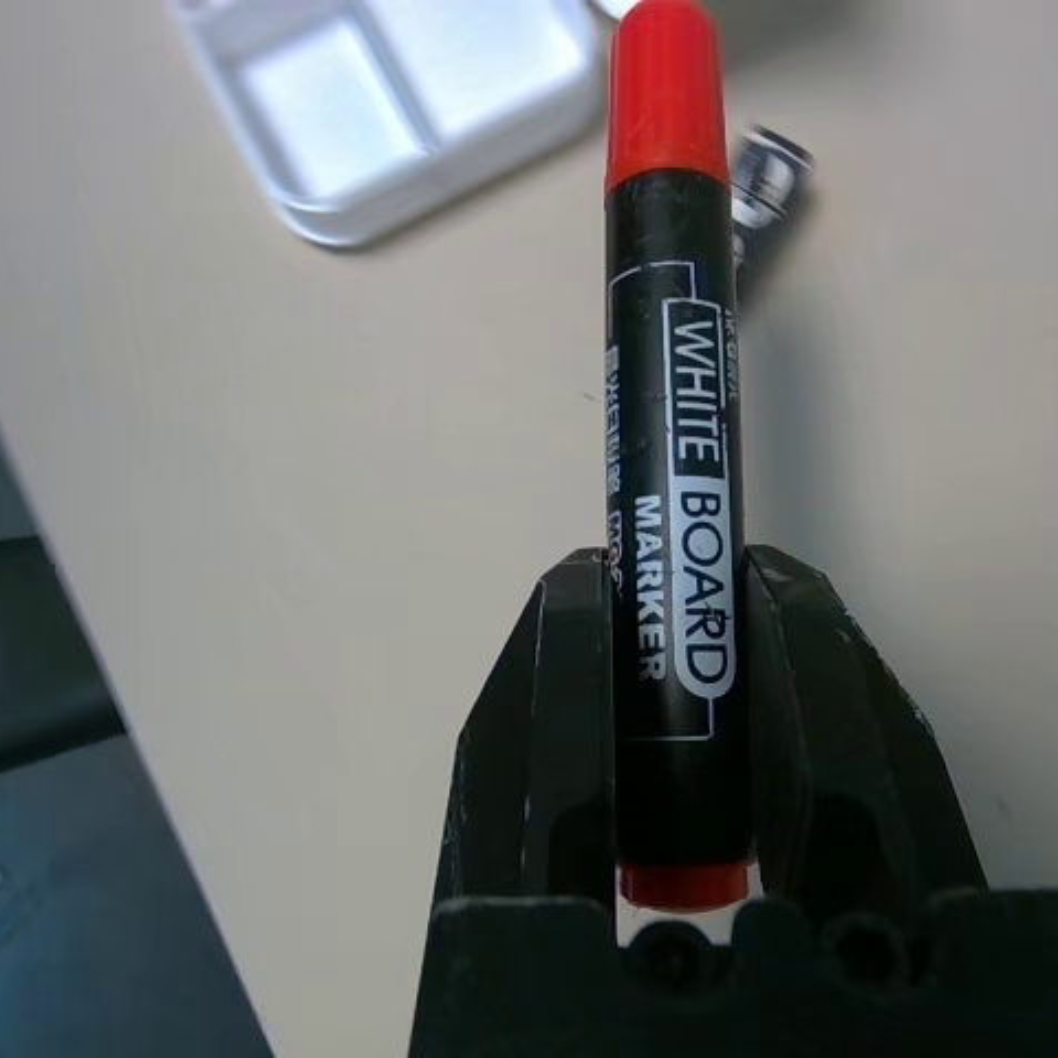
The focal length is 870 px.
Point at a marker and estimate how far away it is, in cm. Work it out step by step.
Position in the image: (671, 353)
Endpoints: (607, 456), (740, 453)
Size in the image = √((740 − 607)² + (456 − 453)²) = 133 px
Actual size ≈ 1.7 cm
Depth = focal length × actual size / size in the image = 870 × 1.7 / 133 = 11.1 cm
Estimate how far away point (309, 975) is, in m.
0.180
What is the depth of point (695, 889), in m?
0.099
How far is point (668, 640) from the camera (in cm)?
10.4
